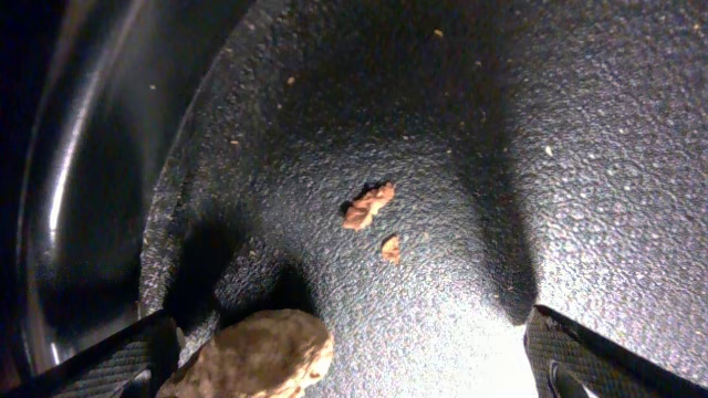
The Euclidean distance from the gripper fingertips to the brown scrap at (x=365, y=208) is 3.3 centimeters.
